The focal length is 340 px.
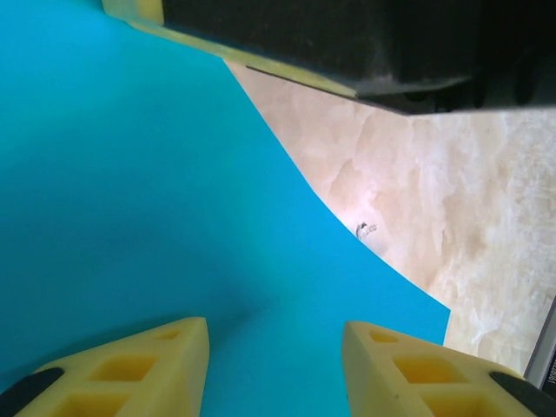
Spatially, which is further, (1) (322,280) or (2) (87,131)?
(1) (322,280)

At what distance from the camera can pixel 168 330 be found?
0.271 ft

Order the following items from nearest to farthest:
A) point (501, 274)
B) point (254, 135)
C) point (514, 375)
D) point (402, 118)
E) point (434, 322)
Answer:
point (514, 375), point (254, 135), point (402, 118), point (434, 322), point (501, 274)

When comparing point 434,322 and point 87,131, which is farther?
point 434,322

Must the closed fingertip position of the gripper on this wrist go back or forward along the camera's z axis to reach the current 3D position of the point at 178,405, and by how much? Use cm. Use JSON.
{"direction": "back", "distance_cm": 2.4}

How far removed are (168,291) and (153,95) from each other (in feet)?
0.166

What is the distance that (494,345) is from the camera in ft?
0.802

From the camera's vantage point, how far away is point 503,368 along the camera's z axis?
0.066m

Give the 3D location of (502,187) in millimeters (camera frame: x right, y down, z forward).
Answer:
(170, -18, 250)

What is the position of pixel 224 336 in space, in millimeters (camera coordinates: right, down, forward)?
(-14, 37, 100)

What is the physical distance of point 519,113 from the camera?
0.270 metres

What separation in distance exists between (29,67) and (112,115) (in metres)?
0.018

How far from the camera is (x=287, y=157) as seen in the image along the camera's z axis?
11.7 centimetres

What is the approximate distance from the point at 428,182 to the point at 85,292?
165 millimetres

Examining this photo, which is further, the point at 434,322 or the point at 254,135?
the point at 434,322

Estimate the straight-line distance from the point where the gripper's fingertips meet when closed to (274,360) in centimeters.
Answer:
2.3

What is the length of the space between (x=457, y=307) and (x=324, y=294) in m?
0.124

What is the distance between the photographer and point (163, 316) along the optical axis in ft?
0.288

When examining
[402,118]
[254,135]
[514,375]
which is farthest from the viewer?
[402,118]

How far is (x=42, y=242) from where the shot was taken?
0.237 feet

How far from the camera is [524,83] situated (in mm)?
48

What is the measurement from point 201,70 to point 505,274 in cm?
26.7

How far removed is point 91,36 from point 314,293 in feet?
0.329

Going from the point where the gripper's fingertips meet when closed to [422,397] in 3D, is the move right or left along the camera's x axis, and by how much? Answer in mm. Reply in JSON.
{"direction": "right", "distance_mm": 25}

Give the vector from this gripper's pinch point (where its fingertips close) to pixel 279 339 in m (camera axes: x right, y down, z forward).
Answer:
(0.001, 0.008, 0.019)

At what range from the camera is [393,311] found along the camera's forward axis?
0.517 ft

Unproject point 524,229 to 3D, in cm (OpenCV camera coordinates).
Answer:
(21.1, 1.5, 28.3)
